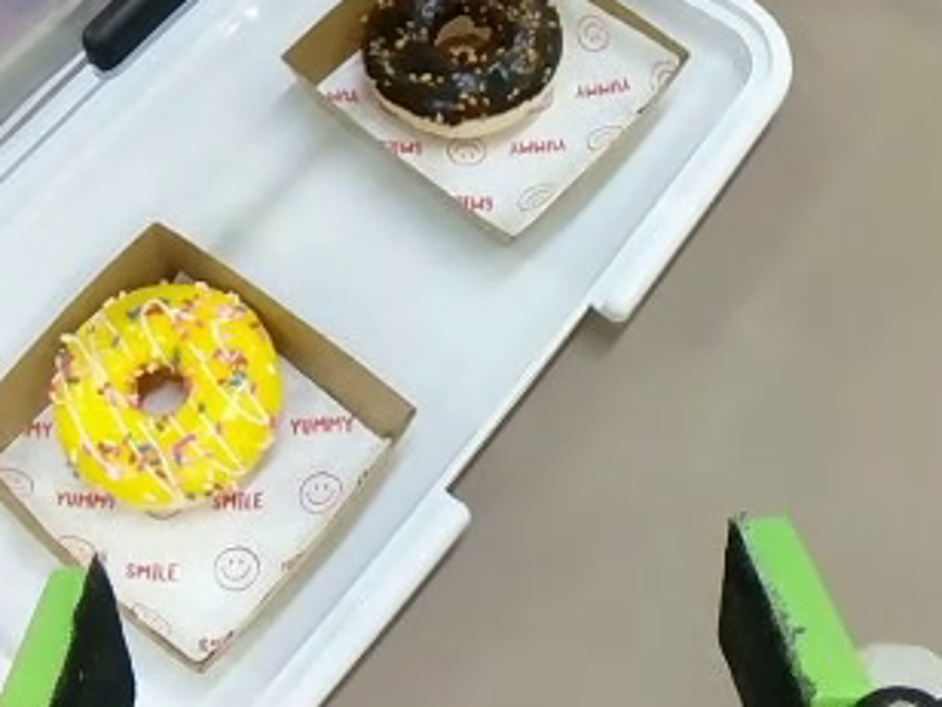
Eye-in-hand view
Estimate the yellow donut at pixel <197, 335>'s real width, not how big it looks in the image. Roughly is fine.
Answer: 9 cm.
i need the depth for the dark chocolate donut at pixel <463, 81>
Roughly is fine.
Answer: 49 cm.
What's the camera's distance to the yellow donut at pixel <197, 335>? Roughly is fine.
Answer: 43 cm.
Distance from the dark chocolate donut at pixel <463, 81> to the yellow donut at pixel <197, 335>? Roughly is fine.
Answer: 16 cm.
